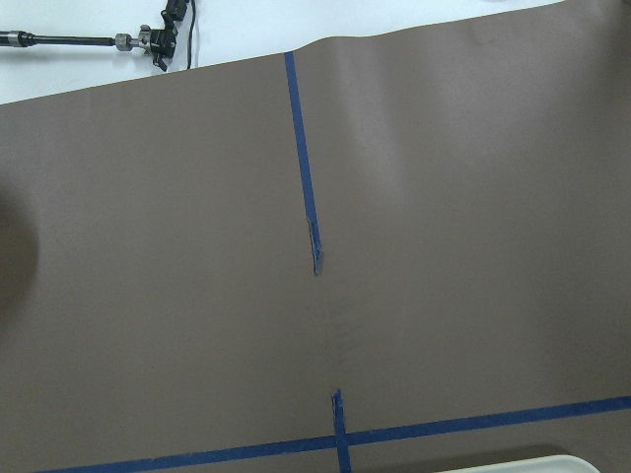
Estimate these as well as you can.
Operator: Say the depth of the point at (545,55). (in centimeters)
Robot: 47.2 centimeters.
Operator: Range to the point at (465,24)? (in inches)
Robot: 19.4 inches.
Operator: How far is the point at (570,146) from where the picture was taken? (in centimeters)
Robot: 44.2 centimeters.
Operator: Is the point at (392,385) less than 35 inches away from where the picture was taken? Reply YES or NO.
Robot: YES.
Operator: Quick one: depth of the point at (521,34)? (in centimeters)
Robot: 48.2 centimeters.
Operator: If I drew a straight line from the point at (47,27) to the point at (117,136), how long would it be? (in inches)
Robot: 12.8 inches.
